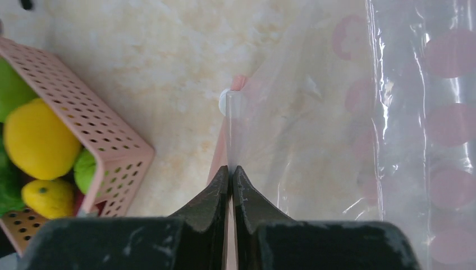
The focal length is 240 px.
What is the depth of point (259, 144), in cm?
24.5
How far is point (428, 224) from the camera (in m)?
0.189
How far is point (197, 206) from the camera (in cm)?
8.6
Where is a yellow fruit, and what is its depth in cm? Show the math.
Position in the image: (42, 144)
Edge pixels: (15, 164), (61, 121)
Size in the image = √((61 − 15)² + (164 − 121)²) = 63 px
True size ≈ 6.5 cm
Distance = focal length × true size / size in the image = 240 × 6.5 / 63 = 24.8 cm
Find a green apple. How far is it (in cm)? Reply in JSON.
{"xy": [17, 94], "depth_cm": 28.8}
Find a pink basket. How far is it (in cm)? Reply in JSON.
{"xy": [123, 154], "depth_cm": 25.9}
